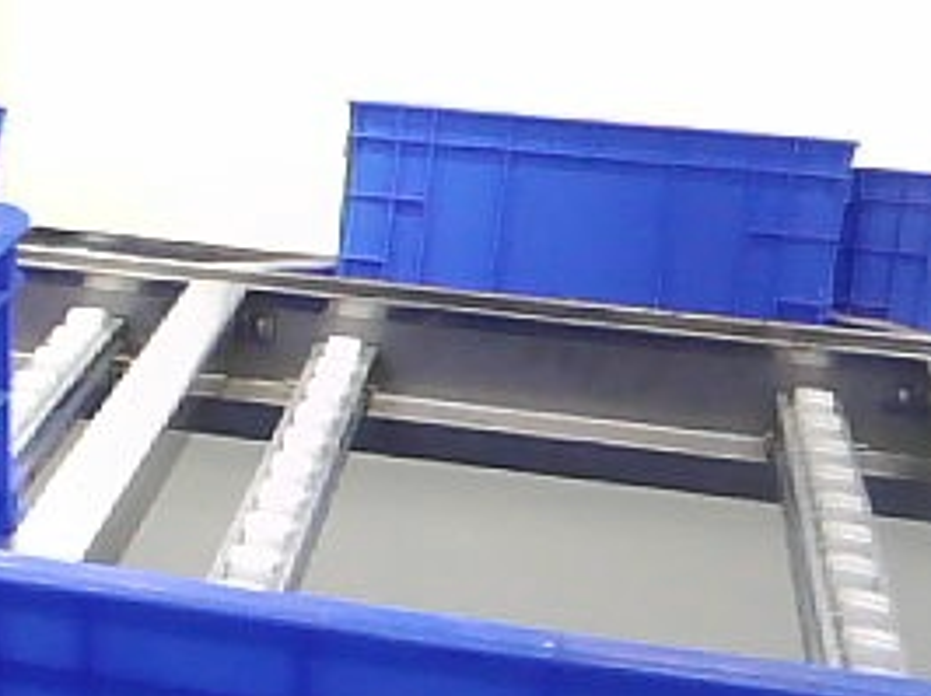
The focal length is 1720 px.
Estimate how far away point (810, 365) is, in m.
1.118
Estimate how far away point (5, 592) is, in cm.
50.2
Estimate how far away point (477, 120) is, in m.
1.495
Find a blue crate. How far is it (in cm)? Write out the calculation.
Location: (656, 218)
Edges: (348, 188), (836, 233)
Size in the image = √((836 - 348)² + (233 - 188)²) = 490 px
True size ≈ 41.5 cm
Depth = focal length · true size / size in the image = 1720 · 41.5 / 490 = 145.7 cm
